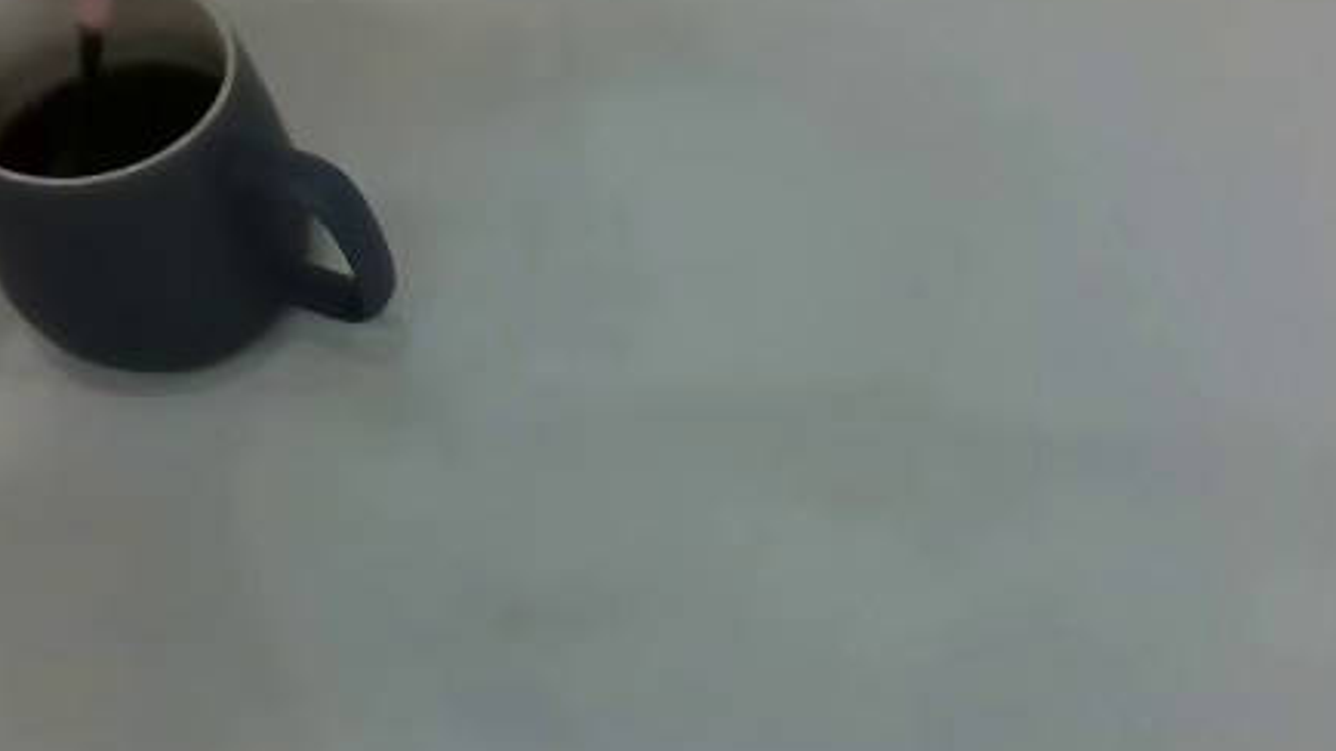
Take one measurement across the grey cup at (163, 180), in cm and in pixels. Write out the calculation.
Actual span ~ 10.1 cm
Edges: (1, 289), (275, 106)
Span in the image = sqrt((275 - 1)**2 + (289 - 106)**2) = 329 px
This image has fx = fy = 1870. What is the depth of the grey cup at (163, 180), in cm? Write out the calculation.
Distance from the camera = focal length * actual span / span in the image = 1870 * 10.1 / 329 = 57.4 cm
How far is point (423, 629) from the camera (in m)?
0.539
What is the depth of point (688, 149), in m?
0.634
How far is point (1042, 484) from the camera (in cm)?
56.7
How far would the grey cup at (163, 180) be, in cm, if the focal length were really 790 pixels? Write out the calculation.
Distance from the camera = focal length * actual span / span in the image = 790 * 10.1 / 329 = 24.3 cm
